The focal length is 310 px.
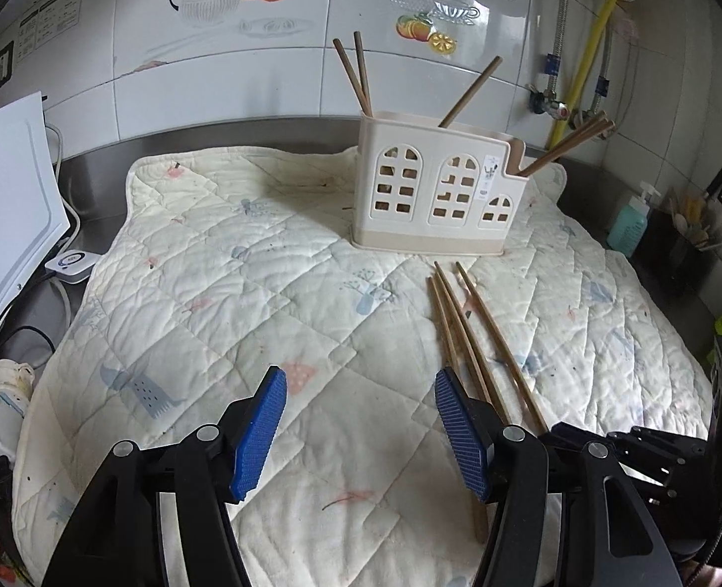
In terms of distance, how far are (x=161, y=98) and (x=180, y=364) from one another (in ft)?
1.291

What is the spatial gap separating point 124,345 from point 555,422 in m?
0.355

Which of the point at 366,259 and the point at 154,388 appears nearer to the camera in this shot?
the point at 154,388

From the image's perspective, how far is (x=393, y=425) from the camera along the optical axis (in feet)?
0.614

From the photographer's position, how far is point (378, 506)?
5.73 inches

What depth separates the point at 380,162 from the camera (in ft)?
0.896

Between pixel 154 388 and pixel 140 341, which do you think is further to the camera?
pixel 140 341

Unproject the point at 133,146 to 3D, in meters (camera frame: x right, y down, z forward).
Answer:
(-0.345, -0.223, 0.332)

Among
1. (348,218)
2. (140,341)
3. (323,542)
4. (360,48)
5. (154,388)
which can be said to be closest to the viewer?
(323,542)

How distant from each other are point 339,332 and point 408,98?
1.243 ft

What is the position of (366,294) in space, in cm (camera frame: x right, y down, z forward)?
(0.5, 0.1, 27.8)

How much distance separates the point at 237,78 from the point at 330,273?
0.322 metres

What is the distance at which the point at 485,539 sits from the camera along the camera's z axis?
0.127 metres

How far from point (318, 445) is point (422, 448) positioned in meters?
0.065

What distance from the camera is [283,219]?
0.369 metres

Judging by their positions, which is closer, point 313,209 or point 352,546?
point 352,546

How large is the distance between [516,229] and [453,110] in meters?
0.252

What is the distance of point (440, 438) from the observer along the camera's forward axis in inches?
7.17

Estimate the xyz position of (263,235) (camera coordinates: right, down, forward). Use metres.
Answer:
(-0.112, -0.067, 0.335)

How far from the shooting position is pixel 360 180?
293mm

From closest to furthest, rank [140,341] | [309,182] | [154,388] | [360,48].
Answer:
[154,388] < [140,341] < [360,48] < [309,182]

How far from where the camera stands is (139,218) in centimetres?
35.0

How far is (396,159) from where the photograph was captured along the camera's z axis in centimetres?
27.1
